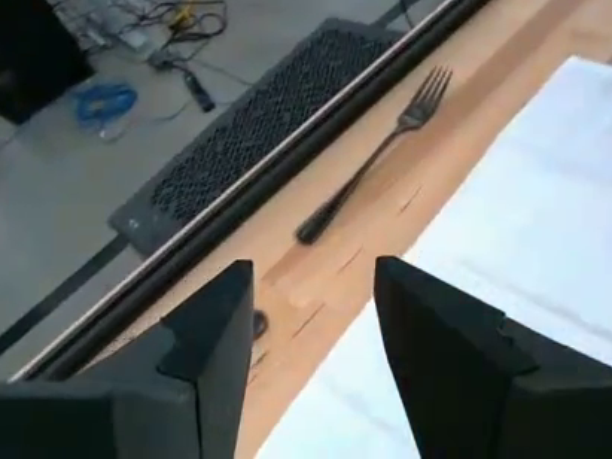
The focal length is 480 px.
**Question:** Approach-axis distance from fingertips to the fork near (x=422, y=108), please. Use cm. Format: JSON
**Answer:** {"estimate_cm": 34.2}

**Question:** How much do the fingers need to go left or right to get in line with the fork near (x=422, y=108), in cm? Format: JSON Use signs: + is right.
**Answer:** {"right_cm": 12.5}

